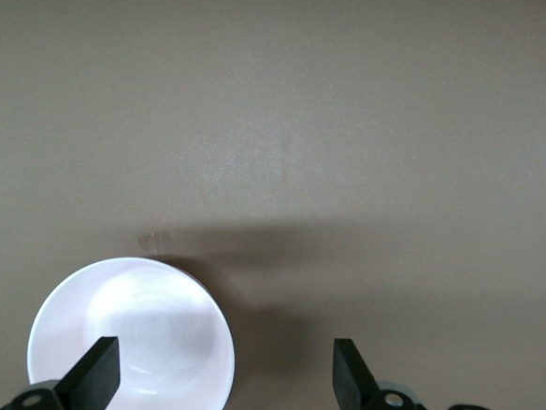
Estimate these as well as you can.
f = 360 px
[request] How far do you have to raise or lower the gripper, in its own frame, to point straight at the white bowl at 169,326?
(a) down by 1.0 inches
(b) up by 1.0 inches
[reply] a
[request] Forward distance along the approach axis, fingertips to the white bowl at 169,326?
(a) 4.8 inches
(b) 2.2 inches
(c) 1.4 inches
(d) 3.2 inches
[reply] d
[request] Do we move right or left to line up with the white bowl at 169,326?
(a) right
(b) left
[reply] b
